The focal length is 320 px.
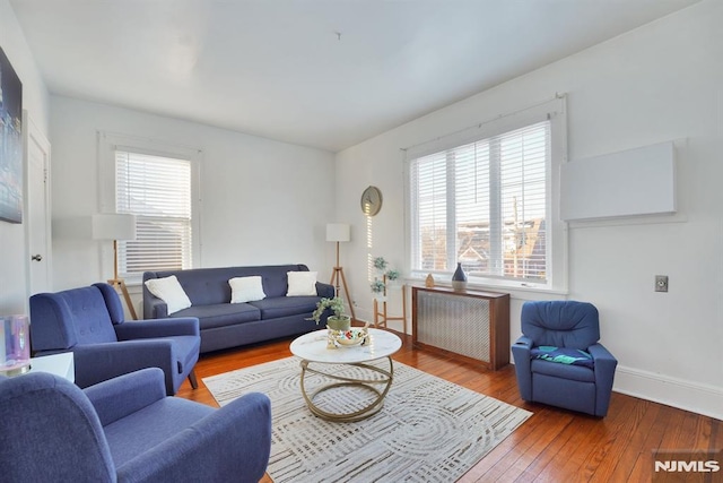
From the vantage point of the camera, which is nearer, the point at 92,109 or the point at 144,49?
the point at 144,49

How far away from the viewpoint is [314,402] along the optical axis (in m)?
2.47

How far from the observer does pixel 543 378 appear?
2.35 metres

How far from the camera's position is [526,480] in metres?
1.67

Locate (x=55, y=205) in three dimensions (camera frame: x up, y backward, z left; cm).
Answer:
(39, -348, 331)

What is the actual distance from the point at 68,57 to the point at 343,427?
379 cm

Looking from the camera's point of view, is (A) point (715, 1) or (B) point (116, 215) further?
(B) point (116, 215)

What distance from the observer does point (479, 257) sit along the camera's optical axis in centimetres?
362

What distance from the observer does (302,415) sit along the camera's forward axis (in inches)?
90.4

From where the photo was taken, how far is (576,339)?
257cm

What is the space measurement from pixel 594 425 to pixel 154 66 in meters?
4.51

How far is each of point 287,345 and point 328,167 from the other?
313cm

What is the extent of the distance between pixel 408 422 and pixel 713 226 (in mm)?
2506

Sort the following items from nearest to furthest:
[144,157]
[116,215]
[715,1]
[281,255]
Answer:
[715,1], [116,215], [144,157], [281,255]

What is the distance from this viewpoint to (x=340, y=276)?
5.55 m

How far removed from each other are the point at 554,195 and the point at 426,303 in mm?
1764

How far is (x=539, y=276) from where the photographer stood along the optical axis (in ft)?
10.2

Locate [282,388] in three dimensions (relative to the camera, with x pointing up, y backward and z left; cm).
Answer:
(-124, -272, 66)

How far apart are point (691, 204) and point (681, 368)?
1.19 meters

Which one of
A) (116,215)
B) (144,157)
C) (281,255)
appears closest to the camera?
(116,215)

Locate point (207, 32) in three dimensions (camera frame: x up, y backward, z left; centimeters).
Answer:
(160, -246, 118)

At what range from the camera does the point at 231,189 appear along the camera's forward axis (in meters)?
4.64

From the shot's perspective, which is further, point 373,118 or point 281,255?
point 281,255
